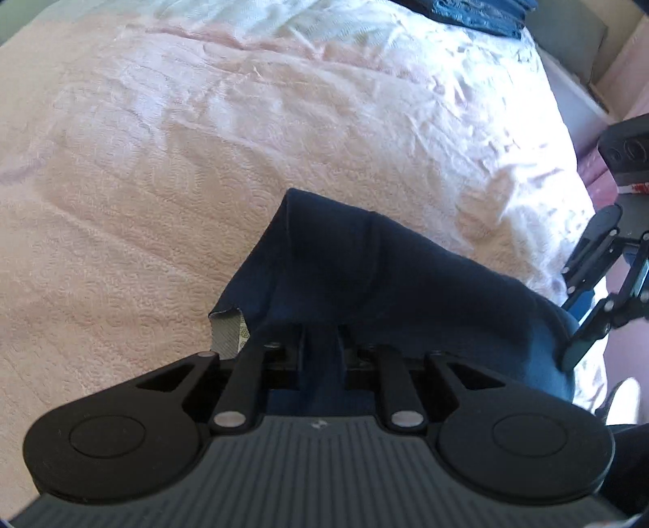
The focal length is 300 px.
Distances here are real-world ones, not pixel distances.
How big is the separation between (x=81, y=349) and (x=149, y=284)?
6.5 cm

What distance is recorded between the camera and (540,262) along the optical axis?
20.1 cm

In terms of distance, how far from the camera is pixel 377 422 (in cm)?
6.1

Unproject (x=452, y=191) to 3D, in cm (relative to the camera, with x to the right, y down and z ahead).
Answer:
(10.5, -5.7, 21.9)

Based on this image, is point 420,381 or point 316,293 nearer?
point 420,381

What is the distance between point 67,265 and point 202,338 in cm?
11.5

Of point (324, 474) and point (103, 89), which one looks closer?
point (324, 474)

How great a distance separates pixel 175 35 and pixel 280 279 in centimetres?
37.2

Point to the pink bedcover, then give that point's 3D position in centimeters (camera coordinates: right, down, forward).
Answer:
(162, 162), at (-11.7, -7.5, 19.5)

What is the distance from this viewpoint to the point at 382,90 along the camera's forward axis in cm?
24.6

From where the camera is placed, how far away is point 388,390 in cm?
7.2

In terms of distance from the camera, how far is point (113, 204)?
6.94 inches

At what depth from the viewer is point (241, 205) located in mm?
193

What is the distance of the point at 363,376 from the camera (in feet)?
0.302

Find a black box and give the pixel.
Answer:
(625, 150)

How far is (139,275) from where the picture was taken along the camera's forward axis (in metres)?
0.164

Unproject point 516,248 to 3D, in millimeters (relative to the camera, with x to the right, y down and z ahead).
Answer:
(158, -12, 204)

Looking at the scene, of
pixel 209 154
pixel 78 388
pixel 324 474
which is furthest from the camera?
pixel 209 154

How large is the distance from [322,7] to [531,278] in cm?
46.4

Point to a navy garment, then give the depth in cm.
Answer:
(365, 276), 14.7 cm
